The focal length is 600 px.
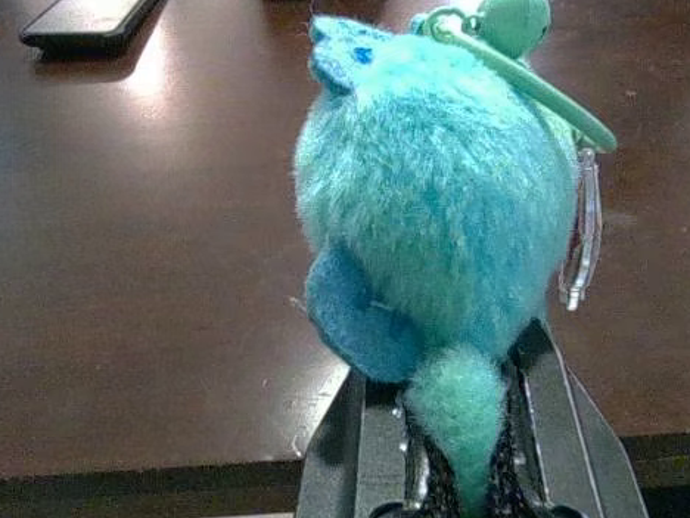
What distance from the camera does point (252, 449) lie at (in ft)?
0.659

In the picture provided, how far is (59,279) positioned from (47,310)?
0.75 inches

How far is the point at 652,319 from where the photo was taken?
0.755 ft

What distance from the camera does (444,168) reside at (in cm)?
7.2

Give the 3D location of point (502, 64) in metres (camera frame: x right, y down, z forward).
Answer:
(0.022, -0.027, 0.085)

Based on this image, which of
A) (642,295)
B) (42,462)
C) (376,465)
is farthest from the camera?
(642,295)

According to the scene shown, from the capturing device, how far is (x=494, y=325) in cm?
7.4

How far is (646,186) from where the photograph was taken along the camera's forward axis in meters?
0.296

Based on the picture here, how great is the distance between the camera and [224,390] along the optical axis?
0.723 feet

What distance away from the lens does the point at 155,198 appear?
12.40 inches

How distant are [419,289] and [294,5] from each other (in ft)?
1.681

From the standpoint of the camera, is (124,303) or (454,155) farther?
(124,303)

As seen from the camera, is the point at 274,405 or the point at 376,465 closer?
the point at 376,465

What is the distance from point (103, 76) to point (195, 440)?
323 mm

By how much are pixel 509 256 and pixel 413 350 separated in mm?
16

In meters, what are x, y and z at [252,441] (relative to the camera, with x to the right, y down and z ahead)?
(-0.030, 0.060, 0.203)

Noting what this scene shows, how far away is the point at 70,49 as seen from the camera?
18.77 inches

